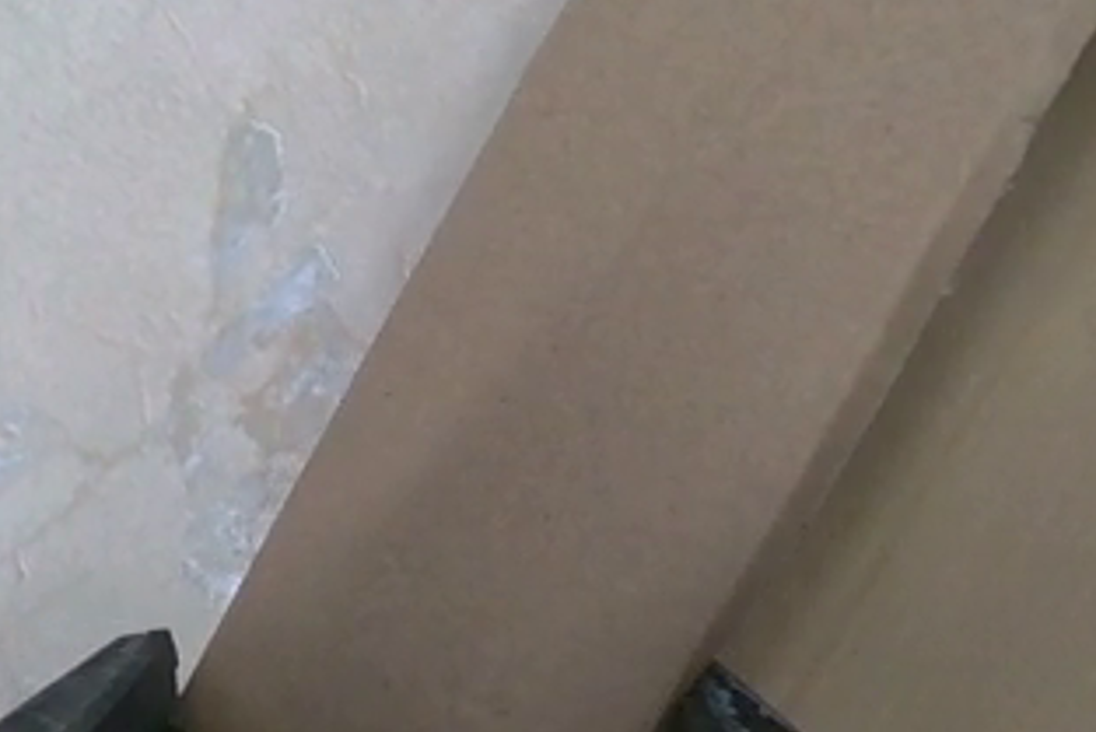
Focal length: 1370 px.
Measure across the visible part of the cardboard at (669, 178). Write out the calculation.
Actual size ≈ 4.9 cm
Opposite edges: (517, 99), (927, 312)
Apparent size = √((927 - 517)² + (312 - 99)²) = 462 px
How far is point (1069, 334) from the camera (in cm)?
21.7
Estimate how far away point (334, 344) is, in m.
0.255
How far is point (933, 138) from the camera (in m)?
0.126
